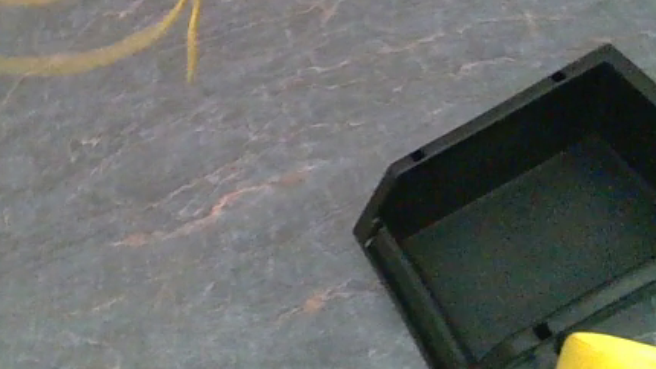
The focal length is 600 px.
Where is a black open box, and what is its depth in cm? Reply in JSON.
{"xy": [554, 220], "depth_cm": 36.9}
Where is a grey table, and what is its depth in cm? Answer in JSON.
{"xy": [144, 282], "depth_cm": 46.6}
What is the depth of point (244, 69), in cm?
54.2
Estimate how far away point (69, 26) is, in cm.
68.5
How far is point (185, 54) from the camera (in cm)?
58.4
